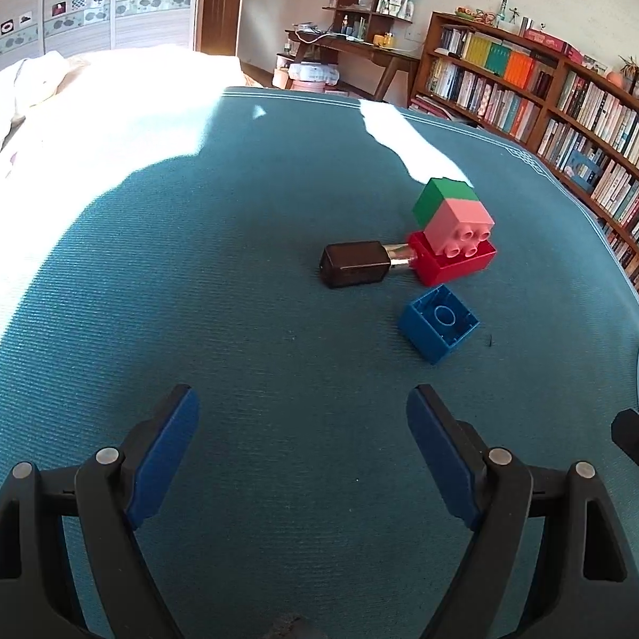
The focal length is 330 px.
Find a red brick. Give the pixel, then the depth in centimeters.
(452, 263), 18.3 cm
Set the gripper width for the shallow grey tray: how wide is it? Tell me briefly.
I can't tell, because I don't see any shallow grey tray.
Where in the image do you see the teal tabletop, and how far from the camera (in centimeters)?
(199, 293), 16.8 cm
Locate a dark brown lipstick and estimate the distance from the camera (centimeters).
(353, 264), 17.2 cm
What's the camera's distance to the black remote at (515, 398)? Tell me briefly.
I don't see a black remote.
